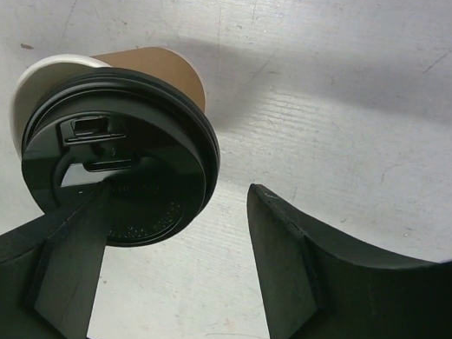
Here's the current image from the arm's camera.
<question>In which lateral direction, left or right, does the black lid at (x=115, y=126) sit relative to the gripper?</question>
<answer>left</answer>
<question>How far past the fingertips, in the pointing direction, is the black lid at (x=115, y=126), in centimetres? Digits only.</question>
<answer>0.6</answer>
